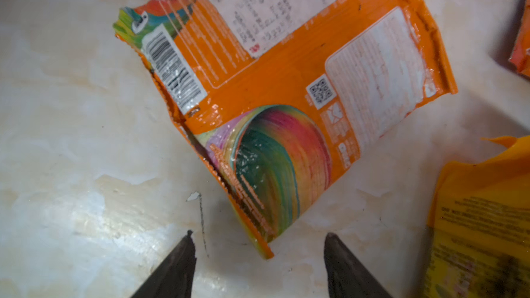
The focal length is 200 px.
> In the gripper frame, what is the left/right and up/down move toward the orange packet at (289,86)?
right by 0.6 in and up by 2.6 in
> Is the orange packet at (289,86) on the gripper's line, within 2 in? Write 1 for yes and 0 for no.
0
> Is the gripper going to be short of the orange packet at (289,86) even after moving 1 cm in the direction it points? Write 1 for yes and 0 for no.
1
